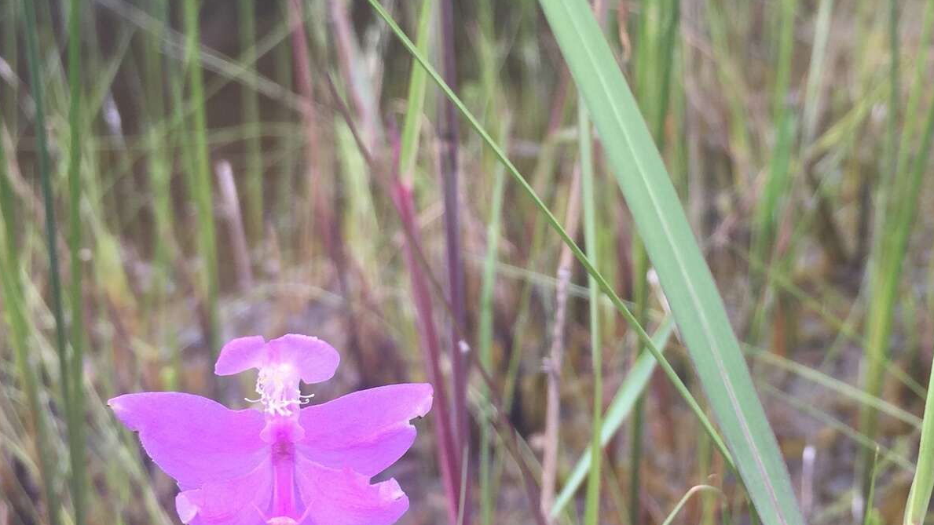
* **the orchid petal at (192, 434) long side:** 0.7 inches.
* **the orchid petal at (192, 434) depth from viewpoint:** 7.2 inches.
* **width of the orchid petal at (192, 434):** 0.4 inches.
